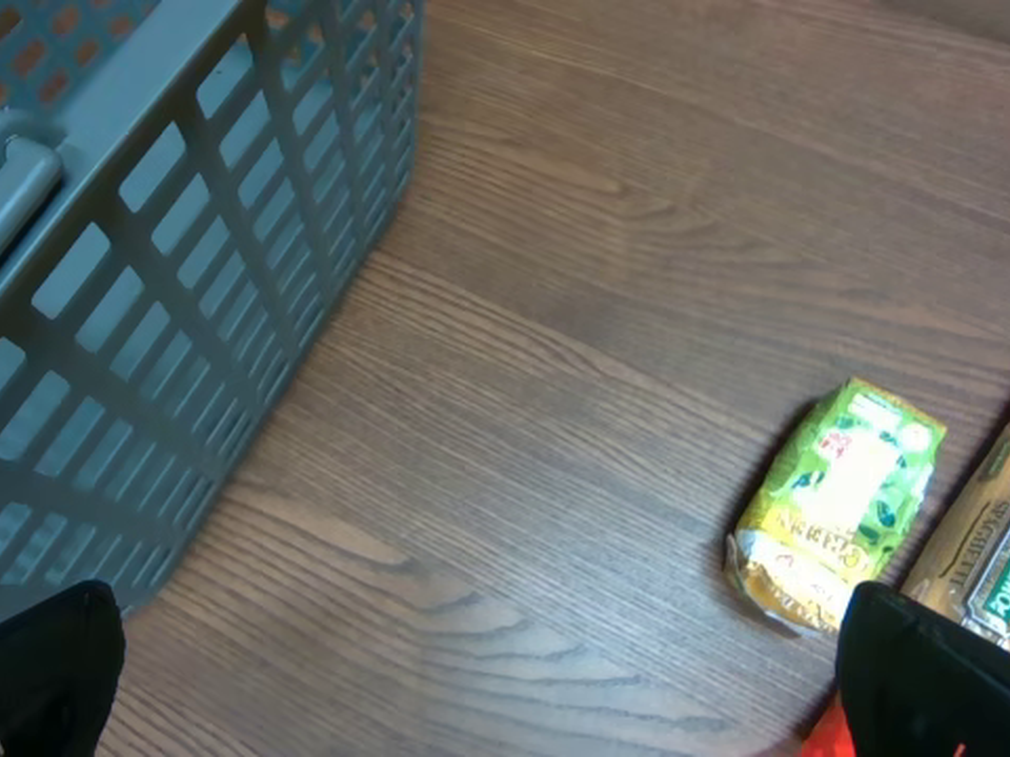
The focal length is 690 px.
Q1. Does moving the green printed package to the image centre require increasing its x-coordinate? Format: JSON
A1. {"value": "no"}

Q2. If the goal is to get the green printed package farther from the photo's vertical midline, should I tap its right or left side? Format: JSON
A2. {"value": "left"}

